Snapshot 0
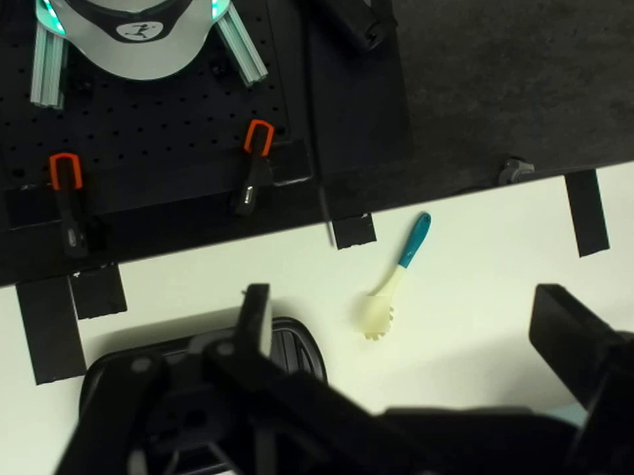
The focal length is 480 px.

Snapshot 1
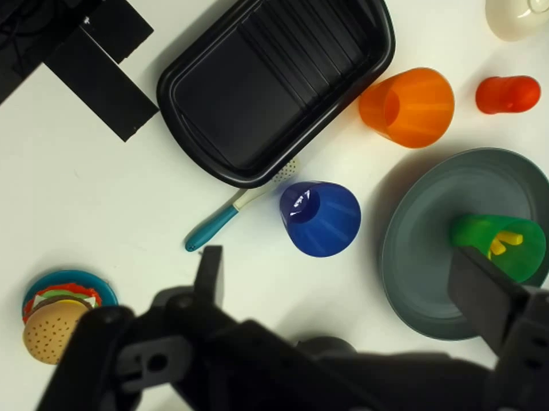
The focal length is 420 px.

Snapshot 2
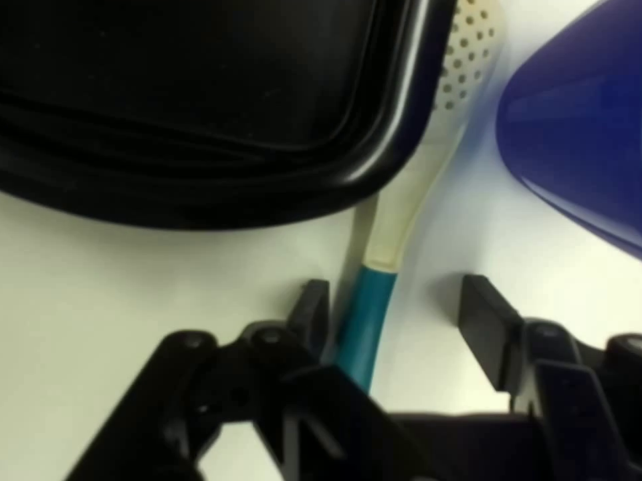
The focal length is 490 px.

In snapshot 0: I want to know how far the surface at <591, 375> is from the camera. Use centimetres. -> 12.9 cm
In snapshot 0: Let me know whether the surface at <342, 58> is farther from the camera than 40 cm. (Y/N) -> Y
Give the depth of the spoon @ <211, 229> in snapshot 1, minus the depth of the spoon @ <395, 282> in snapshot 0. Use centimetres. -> -11.0 cm
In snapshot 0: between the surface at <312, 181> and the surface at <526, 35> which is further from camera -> the surface at <526, 35>
